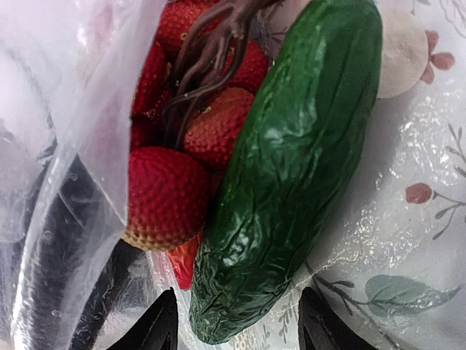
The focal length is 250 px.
Does the robot need to move its hand up or down, as its camera sees things, to point at the green cucumber? up
How much do the fingers need to go left or right to get in line with the fake food? Answer in centimetres. Count right as positive. -0.7
Tell me the sideways offset of the green cucumber relative to the end effector. Answer in centimetres. Positive means right. 1.2
How big a vertical shift, in the gripper's own frame, aims the gripper at the fake food? Answer in centimetres. Count up as positive. 6.1
Tell me how much farther the gripper must advance to line up with the fake food. Answer in centimetres. 2.1
